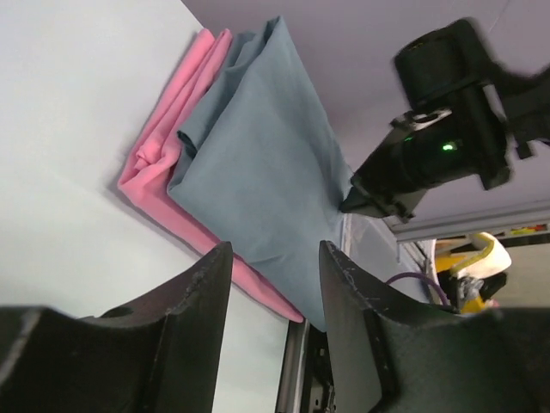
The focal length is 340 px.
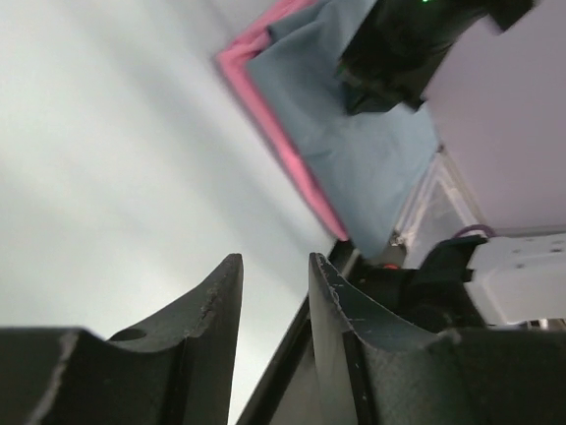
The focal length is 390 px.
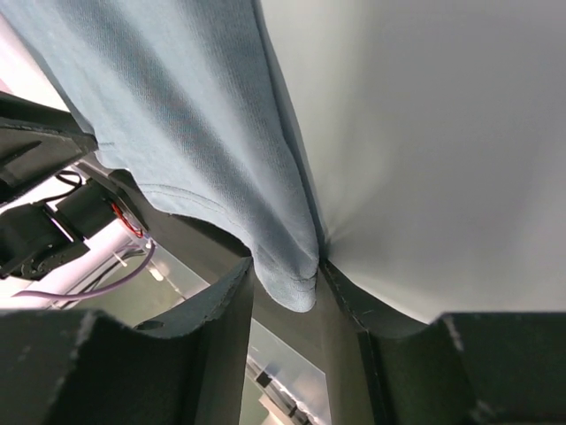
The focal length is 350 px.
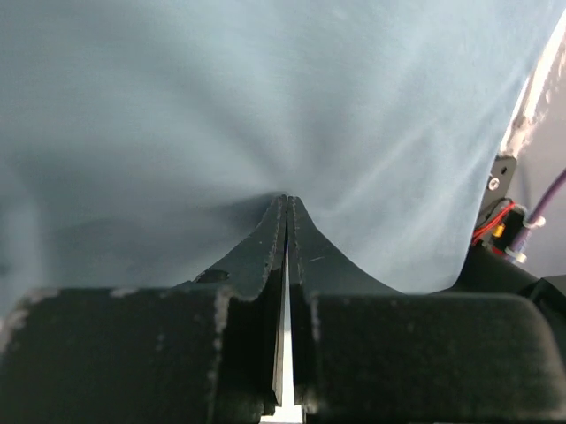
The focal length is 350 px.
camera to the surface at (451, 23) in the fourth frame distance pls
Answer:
192 mm
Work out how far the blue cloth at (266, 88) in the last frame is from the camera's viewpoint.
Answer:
159 mm
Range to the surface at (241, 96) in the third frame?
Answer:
98 mm
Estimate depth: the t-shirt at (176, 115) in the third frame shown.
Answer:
131 mm
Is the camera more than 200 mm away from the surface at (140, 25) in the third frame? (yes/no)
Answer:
no
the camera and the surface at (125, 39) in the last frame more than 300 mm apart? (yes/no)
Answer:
no
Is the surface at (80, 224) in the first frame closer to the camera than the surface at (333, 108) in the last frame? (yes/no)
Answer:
no
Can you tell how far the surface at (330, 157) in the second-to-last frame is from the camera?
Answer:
106 mm
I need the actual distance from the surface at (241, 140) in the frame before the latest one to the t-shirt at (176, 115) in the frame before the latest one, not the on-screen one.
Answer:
37 mm
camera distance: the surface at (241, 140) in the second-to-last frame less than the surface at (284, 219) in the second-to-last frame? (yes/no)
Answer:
yes
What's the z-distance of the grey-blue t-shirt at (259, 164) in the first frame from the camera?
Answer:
289 mm
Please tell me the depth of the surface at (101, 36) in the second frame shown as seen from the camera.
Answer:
291 mm
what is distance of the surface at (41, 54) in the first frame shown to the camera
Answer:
213 mm
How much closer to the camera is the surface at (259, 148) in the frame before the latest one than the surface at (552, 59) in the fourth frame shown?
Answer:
146 mm
